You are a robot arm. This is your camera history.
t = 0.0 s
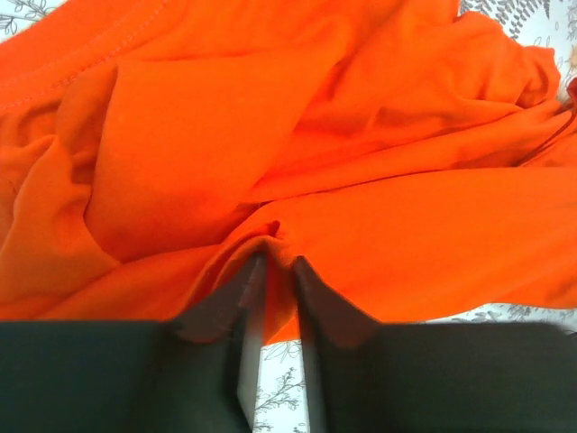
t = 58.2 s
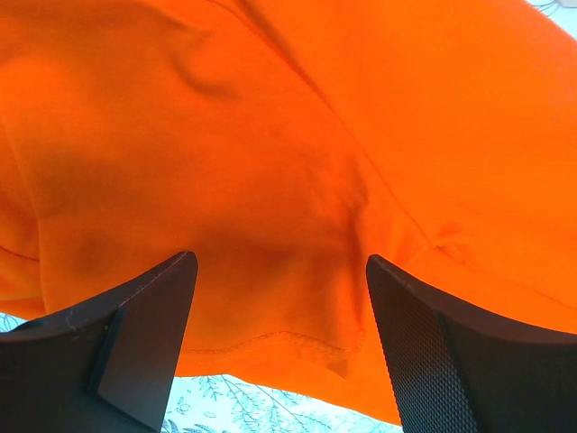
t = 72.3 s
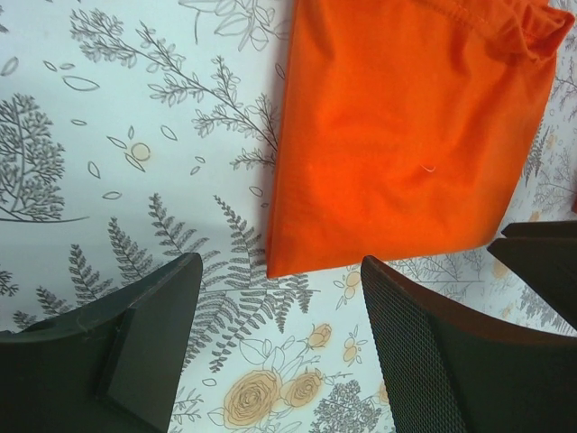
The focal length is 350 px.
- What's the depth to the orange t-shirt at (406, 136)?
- 20 centimetres
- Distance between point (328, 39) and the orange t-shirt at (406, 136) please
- 7 centimetres
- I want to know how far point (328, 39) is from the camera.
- 16 centimetres
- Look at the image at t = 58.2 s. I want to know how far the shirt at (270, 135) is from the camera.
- 14 centimetres
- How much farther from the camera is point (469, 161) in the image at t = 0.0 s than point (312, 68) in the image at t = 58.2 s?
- 11 centimetres
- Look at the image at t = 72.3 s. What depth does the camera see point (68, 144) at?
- 13 centimetres
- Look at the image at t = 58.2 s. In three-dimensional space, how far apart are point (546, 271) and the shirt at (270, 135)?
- 17 centimetres
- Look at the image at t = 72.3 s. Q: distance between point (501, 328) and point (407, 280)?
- 4 centimetres
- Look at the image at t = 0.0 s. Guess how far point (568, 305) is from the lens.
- 27 centimetres
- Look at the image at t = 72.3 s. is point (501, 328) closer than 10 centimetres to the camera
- yep
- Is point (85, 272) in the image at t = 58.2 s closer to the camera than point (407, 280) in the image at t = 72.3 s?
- nope
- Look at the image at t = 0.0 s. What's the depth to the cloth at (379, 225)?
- 20 centimetres
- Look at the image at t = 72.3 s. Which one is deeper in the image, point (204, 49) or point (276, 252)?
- point (276, 252)
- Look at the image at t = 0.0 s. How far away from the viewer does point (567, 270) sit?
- 26 centimetres
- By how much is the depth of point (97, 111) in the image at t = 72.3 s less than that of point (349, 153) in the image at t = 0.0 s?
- 8 centimetres
